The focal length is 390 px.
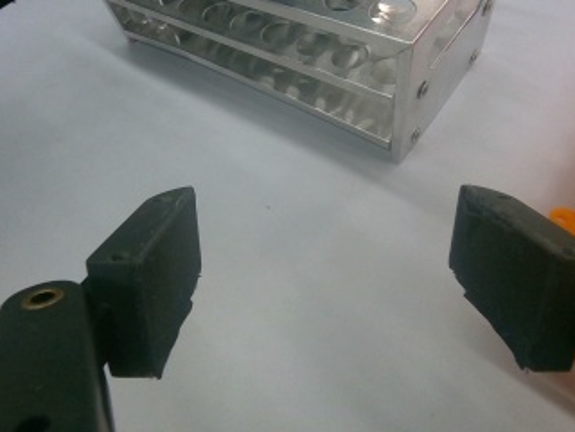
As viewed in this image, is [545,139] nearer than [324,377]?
No

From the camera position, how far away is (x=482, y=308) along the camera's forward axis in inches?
3.58

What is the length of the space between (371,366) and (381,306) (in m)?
0.03

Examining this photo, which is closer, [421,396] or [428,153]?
[421,396]

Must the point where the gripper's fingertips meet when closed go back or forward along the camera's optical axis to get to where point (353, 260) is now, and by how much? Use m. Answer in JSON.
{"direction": "forward", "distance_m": 0.074}

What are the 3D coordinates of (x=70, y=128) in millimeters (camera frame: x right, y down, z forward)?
(-149, -60, 272)

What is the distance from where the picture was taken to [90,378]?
0.05 metres

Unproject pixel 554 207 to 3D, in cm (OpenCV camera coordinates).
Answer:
(12.6, -0.4, 18.0)

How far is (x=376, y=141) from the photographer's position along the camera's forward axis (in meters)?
0.21

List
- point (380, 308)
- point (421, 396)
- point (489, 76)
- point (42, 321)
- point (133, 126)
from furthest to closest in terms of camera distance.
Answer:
point (133, 126), point (489, 76), point (380, 308), point (421, 396), point (42, 321)

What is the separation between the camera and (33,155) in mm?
265

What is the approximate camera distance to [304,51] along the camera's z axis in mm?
202

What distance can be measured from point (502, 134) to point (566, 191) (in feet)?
0.14

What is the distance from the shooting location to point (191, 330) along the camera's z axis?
18.3cm

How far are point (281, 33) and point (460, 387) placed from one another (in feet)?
0.62

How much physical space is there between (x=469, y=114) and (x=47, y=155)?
10.51 inches

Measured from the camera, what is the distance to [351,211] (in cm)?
20.0

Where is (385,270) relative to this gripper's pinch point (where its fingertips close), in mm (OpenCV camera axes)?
(34, 19, 68)

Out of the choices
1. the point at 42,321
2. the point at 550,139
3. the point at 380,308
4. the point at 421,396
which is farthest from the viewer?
the point at 550,139

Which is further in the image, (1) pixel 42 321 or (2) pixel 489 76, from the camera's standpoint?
(2) pixel 489 76

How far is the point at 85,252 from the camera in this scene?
21.6cm

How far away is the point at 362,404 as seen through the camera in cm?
15.4

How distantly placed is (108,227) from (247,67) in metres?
0.13

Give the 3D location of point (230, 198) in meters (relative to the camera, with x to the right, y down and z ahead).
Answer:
(-0.031, -0.009, 0.217)

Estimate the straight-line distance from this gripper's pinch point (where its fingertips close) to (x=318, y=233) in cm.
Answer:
8.5

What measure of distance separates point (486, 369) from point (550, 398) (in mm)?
23

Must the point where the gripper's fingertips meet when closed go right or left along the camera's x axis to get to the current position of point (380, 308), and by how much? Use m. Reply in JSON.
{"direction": "right", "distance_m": 0.029}
